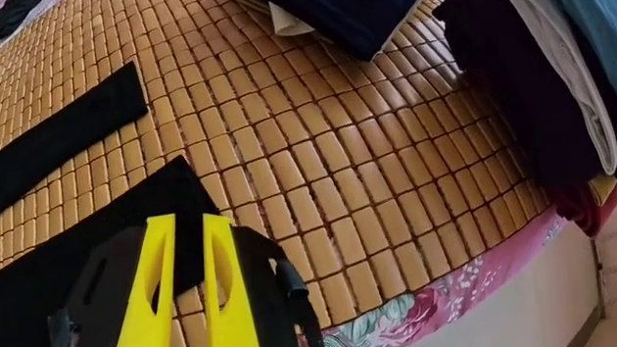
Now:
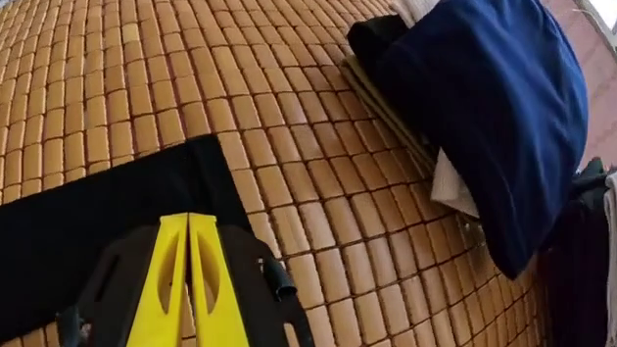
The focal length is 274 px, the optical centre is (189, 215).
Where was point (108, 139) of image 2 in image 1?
[83, 75]
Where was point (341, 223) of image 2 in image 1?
[209, 68]
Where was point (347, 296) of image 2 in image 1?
[213, 105]
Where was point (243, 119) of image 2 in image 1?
[153, 39]
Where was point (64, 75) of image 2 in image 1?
[60, 53]
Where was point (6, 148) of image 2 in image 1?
[31, 100]
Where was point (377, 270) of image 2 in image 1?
[238, 86]
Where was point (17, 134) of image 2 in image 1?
[36, 91]
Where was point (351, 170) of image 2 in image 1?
[221, 41]
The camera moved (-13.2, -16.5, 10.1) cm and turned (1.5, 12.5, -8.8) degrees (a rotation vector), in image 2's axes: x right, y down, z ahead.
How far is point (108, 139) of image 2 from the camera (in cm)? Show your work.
In image 1: (83, 75)
Lens distortion: too large to triangulate
Estimated depth ≈ 23.5 cm
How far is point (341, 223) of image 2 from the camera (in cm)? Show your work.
In image 1: (209, 68)
Lens distortion: too large to triangulate
Estimated depth ≈ 19.1 cm
